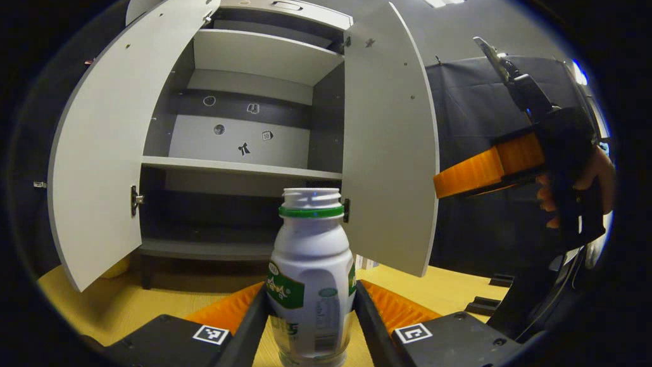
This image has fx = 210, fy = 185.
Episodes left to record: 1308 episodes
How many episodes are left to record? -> There are 1308 episodes left to record.
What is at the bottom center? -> It is a white plastic bottle with a green ring around its neck.
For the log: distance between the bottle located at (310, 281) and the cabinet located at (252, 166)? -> The real-world distance between the bottle located at (310, 281) and the cabinet located at (252, 166) is approximately 35.1cm.
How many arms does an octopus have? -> An octopus has eight arms.
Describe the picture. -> A fisheye view shows a gripper with orange fingers holding a white bottle in front of an open cabinet, with another orange-tipped gripper held by a hand on the right.
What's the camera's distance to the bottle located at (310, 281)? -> Looking through the camera, the bottle located at (310, 281) is about 9.8cm away.
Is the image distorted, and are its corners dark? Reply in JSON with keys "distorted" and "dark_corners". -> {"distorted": true, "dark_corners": true}
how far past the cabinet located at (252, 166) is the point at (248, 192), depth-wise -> Relative to the cabinet located at (252, 166), the point at (248, 192) is further back by 23.7cm.
